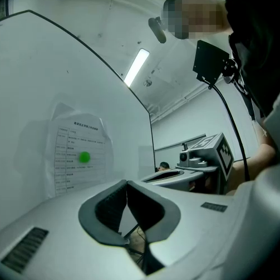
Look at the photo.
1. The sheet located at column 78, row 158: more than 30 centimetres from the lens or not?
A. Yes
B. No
B
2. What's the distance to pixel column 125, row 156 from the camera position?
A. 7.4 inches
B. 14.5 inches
B
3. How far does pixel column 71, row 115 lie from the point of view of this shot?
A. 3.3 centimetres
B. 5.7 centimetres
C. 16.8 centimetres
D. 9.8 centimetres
C
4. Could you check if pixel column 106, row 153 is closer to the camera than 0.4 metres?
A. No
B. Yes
B
